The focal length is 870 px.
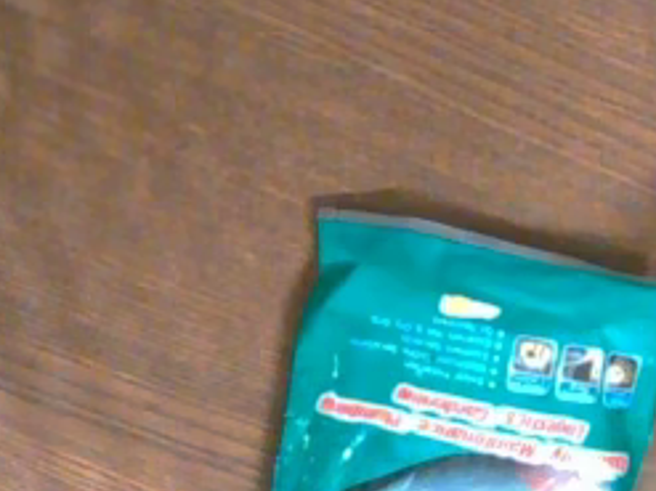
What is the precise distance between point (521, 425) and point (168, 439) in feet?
0.434

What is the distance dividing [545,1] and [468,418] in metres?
0.167

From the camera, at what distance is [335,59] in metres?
0.339

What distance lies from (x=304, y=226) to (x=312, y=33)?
0.077 m

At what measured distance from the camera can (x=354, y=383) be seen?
0.323 meters

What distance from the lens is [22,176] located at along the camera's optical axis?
335mm

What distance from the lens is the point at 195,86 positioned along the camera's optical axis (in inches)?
13.28

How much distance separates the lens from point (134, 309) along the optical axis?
1.104 feet

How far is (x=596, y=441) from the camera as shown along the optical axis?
0.315m

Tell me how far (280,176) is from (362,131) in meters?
0.037

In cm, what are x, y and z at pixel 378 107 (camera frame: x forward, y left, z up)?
(33.9, -2.0, 5.5)

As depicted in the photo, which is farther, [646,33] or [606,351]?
[646,33]

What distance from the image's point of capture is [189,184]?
0.337 metres

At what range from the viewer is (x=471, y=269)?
1.049ft

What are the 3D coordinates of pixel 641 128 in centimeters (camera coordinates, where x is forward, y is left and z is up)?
(34.2, -12.6, 4.7)

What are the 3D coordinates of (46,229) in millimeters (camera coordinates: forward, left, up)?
(336, 108, 7)

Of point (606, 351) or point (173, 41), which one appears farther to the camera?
point (173, 41)

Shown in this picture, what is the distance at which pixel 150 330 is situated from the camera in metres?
0.337

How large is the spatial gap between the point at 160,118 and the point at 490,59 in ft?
0.436

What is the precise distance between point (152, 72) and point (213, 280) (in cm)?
8.5
